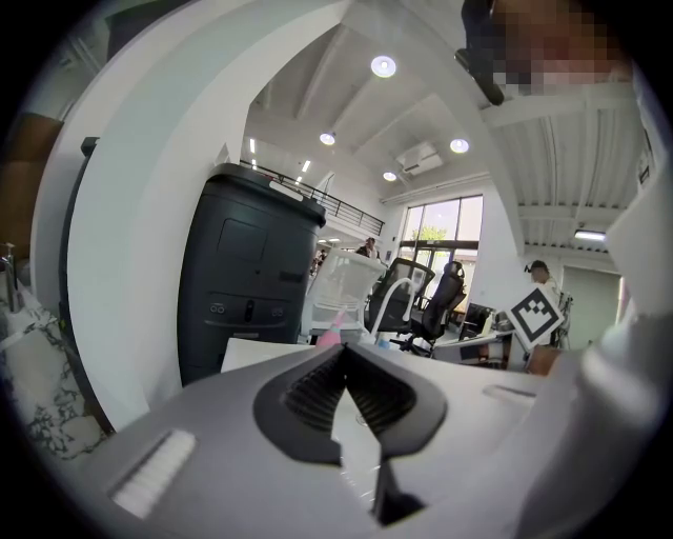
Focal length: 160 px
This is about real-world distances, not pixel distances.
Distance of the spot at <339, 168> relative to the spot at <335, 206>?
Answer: ~1.56 m
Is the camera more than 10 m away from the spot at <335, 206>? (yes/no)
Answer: No
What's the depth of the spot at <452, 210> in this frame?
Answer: ~4.82 m
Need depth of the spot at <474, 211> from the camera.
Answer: ~4.12 m
